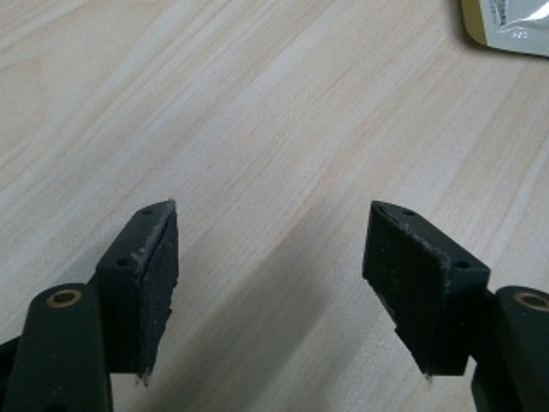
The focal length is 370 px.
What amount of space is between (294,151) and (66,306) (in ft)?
0.319

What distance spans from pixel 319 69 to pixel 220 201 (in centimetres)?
7.0

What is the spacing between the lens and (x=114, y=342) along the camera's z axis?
6.5cm

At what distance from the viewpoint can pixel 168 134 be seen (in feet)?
0.432

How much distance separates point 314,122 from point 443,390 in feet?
0.329

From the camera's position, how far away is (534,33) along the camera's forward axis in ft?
0.570

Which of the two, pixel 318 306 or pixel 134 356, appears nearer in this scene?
pixel 134 356

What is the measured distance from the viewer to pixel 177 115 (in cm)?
13.5

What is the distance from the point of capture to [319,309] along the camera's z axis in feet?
0.403

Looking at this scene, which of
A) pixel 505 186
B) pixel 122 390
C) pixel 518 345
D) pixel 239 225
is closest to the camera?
pixel 518 345

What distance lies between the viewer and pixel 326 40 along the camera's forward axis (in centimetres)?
15.8

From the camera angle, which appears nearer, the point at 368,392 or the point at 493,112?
the point at 368,392

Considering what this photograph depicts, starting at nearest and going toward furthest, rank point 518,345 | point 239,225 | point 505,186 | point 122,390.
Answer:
point 518,345, point 122,390, point 239,225, point 505,186

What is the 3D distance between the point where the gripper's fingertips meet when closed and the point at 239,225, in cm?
1.7

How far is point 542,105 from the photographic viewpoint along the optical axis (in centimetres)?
16.7

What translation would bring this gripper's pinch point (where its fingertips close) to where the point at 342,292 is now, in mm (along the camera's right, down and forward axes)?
(23, 21, 12)

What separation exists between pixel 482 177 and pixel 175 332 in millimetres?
127

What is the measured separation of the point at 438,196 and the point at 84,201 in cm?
12.6

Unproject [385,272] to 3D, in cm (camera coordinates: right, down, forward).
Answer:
(2.6, 1.6, 9.2)

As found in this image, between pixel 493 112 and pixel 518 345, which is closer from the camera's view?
pixel 518 345

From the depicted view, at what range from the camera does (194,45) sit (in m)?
0.145

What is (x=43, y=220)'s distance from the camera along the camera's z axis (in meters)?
0.115

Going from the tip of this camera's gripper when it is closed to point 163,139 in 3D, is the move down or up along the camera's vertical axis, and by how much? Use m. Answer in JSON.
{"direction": "up", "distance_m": 0.031}

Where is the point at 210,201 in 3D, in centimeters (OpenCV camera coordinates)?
(-2.2, -0.2, 12.7)

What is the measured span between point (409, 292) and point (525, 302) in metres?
0.021

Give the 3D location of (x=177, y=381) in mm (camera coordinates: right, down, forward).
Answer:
(-29, 52, 108)

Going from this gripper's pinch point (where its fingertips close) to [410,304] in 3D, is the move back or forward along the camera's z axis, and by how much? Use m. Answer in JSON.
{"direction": "back", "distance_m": 0.031}
